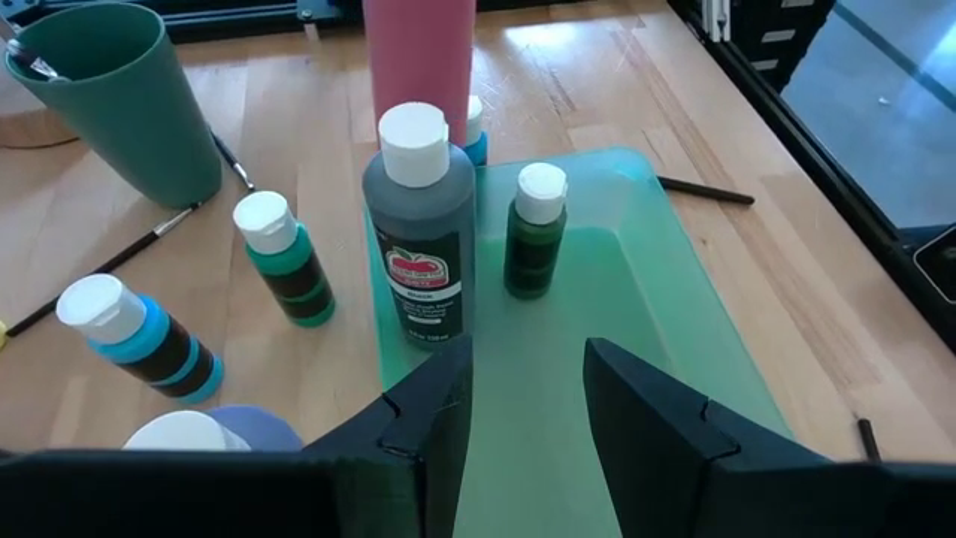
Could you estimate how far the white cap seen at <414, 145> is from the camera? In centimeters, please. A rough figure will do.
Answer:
Looks like 18 centimeters.
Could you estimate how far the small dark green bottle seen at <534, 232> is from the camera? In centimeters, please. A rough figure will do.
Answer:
Looks like 28 centimeters.
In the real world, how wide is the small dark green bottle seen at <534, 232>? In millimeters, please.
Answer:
That'd be about 33 millimeters.
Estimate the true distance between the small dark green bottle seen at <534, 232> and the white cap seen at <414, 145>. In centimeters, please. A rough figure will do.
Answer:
That's roughly 11 centimeters.
